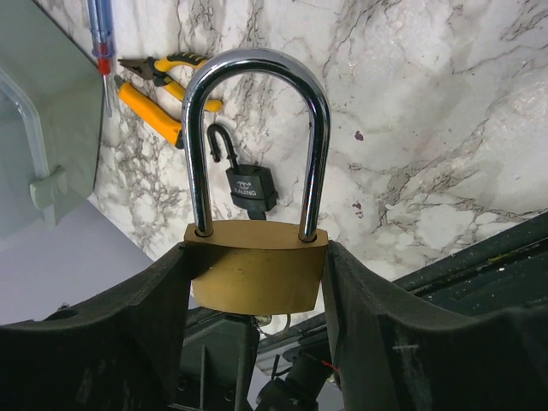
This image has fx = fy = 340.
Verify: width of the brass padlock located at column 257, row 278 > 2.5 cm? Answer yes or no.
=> yes
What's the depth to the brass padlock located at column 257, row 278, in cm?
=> ~13.4 cm
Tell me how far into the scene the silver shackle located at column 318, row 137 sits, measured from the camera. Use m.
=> ~0.104 m
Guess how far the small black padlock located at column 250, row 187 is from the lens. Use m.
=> ~0.383 m
